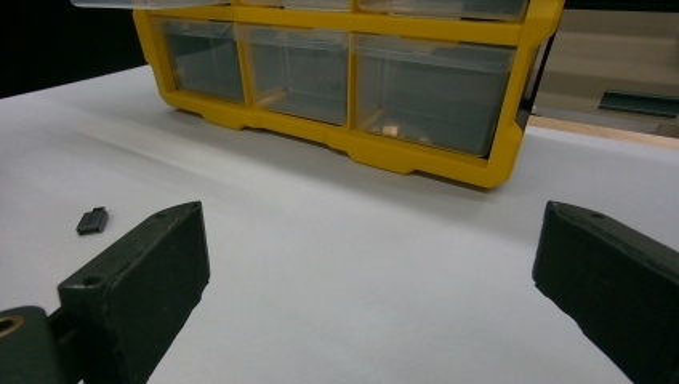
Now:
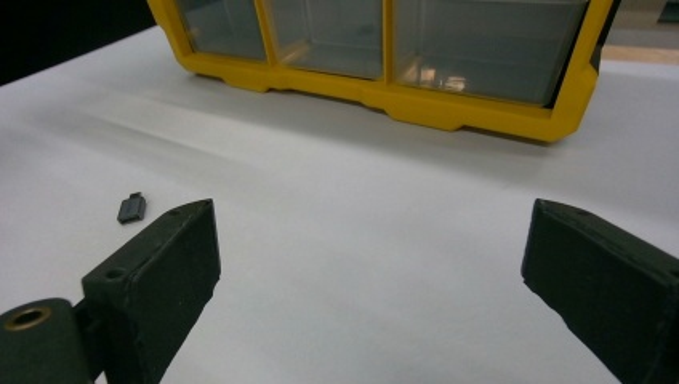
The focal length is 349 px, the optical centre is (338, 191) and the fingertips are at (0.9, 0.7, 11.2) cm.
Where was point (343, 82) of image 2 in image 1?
[311, 125]
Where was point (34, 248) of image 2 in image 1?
out of view
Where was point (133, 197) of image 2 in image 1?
[96, 210]
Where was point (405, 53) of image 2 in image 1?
[369, 105]
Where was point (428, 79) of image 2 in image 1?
[387, 128]
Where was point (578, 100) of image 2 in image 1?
[508, 152]
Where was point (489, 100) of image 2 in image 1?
[437, 149]
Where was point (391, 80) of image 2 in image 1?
[354, 126]
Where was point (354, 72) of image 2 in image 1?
[322, 118]
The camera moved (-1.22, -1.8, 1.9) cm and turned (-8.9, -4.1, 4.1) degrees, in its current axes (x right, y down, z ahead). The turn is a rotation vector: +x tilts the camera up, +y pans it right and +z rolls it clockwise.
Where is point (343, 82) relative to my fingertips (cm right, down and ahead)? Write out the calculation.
Same point in image 1: (311, 125)
Lens distortion: small
Corrected for the turn = (311, 125) rotated by (8.9, 4.1, -4.1) degrees = (329, 68)
Shift in x = 329 − 343 = -14 px
Pixels from centre = 329 − 338 = -9 px
Depth = (focal length × move right − pixels from centre × move ahead) / shift = (349 × (-1.22) − (-9) × 1.9) / (-14) = (-425.78 − (-17.1)) / (-14) = -408.68 / (-14) = 29.2 cm
Right of the camera = (x − centre x) × depth / focal length = (343 − 338) × 29.2 / 349 = 0.4 cm
Down from the camera = (y − centre y) × depth / focal length = (82 − 191) × 29.2 / 349 = -9.1 cm
Offset = (right, down, depth) − fingertips = (0.4, -9.1, 29.2) − (0.9, 0.7, 11.2) = (-0.5, -9.8, 18.0) cm
Between the fingers? no
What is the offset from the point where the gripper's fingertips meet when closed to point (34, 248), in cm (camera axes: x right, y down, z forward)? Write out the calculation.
Same point in image 1: out of view, so can't triangulate
Estimated depth ≈ 21.8 cm
Right of the camera ≈ -19.2 cm
Down from the camera ≈ 3.6 cm
Offset = (right, down, depth) − fingertips = (-19.2, 3.6, 21.8) − (0.9, 0.7, 11.2) = (-20.1, 2.9, 10.6) cm
Between the fingers? no
